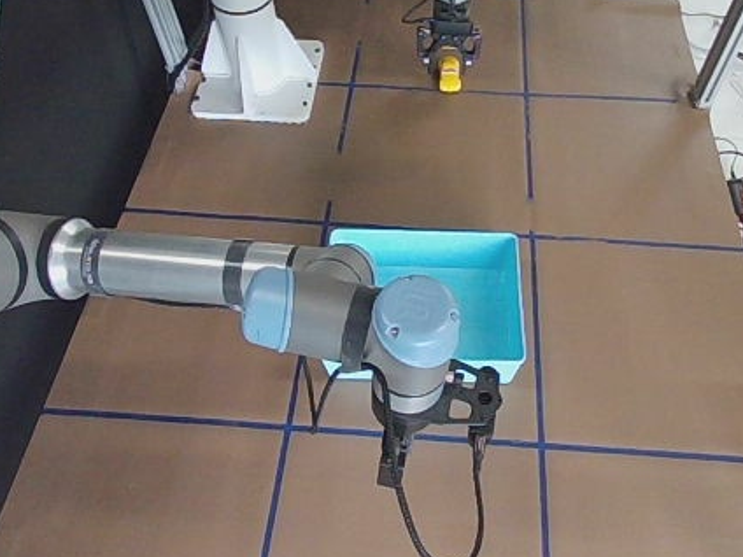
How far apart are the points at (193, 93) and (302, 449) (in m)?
0.86
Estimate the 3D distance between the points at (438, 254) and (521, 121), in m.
0.42
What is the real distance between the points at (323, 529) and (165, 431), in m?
0.30
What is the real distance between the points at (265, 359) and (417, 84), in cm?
73.6
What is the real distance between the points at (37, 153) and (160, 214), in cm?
23.6
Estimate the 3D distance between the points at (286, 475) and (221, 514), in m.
0.10
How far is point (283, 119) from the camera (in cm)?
141.0
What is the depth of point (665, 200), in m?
1.29
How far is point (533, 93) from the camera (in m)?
1.47
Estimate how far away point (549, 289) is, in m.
1.17
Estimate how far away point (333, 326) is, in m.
0.57
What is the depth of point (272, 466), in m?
0.99
